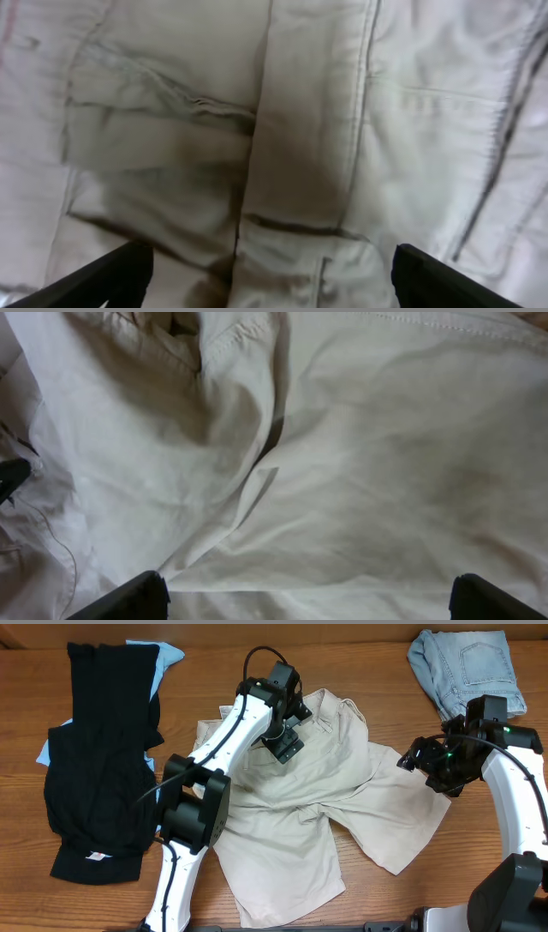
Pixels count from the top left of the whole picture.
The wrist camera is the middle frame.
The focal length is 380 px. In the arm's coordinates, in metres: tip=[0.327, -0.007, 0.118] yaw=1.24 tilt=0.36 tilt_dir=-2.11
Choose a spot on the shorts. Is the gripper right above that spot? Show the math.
Shorts: at (405, 481)
Where the gripper would land: (376, 467)
Error right in the image: about 0.014 m
Error up in the image: about -0.005 m
Image right, in the arm's axes = (cos(yaw), sin(yaw)) = (cos(1.24), sin(1.24)) = (0.325, 0.946)
Image up, in the arm's axes = (-sin(yaw), cos(yaw)) = (-0.946, 0.325)
Move = error right * image right + error up * image up = 0.014 * (0.325, 0.946) + (-0.005) * (-0.946, 0.325) = (0.009, 0.012) m
Goal = tip + move = (0.327, -0.007) + (0.009, 0.012) = (0.336, 0.005) m
Distance to move = sqrt(0.009^2 + 0.012^2) = 0.015 m
Lined up (within 0.02 m)? 0.015 < 0.02, so yes
